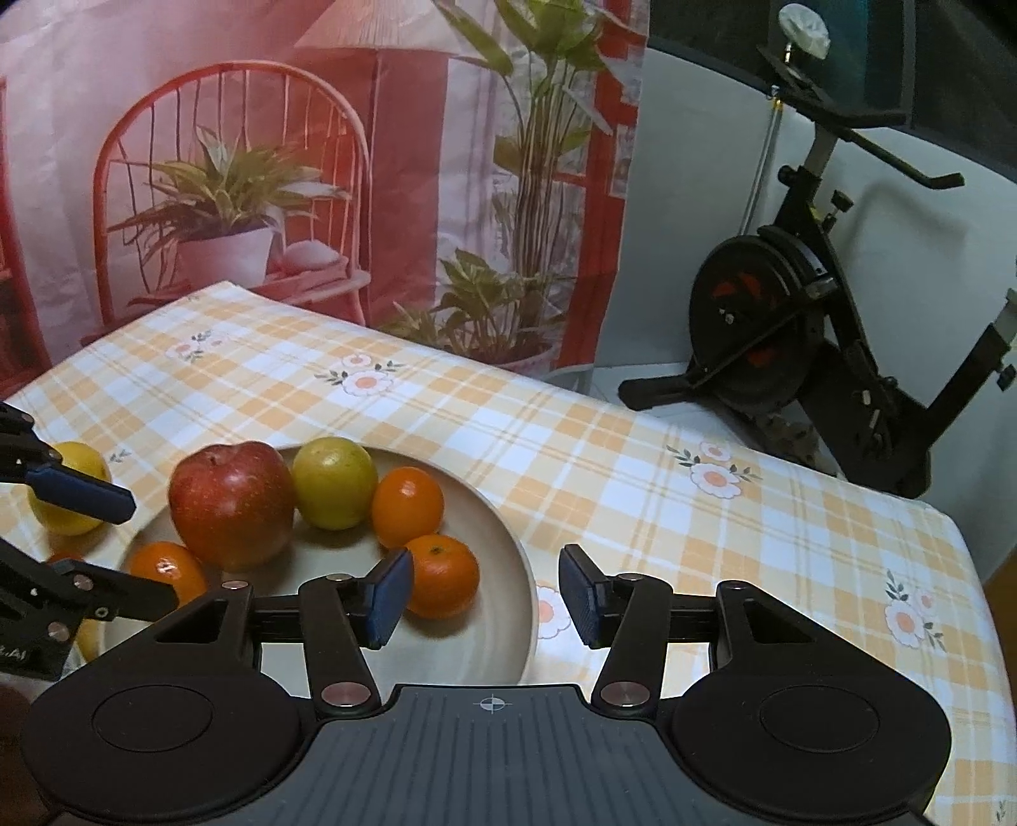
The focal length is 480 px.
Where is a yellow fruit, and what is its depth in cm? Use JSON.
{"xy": [334, 471], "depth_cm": 21.6}
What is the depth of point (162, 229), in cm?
48.4
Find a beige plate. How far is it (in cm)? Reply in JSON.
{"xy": [485, 646], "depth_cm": 18.9}
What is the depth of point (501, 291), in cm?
81.6
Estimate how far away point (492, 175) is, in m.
0.68
